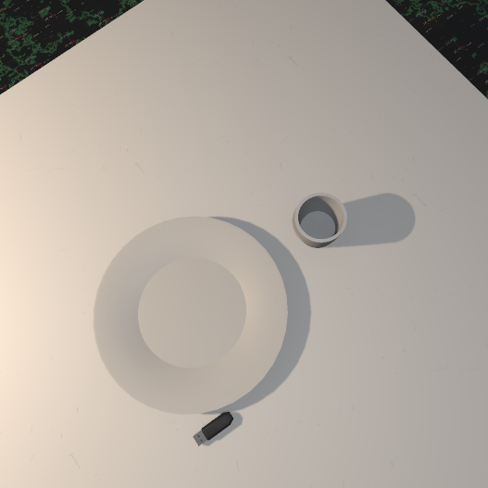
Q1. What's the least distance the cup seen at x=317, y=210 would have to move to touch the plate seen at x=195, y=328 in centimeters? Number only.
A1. 4

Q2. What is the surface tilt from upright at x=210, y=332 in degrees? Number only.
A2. 90

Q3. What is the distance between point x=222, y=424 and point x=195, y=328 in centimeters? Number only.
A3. 11

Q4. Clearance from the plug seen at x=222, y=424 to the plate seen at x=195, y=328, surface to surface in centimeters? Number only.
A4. 1

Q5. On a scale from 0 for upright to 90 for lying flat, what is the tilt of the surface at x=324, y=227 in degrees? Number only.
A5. 90

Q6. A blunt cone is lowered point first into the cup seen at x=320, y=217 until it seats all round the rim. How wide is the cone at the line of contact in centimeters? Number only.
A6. 5

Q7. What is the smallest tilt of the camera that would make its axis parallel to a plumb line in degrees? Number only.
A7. 15

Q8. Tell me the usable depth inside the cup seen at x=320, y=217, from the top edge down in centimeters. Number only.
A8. 4

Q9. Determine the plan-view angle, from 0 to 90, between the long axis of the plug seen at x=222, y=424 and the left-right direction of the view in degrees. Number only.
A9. 34

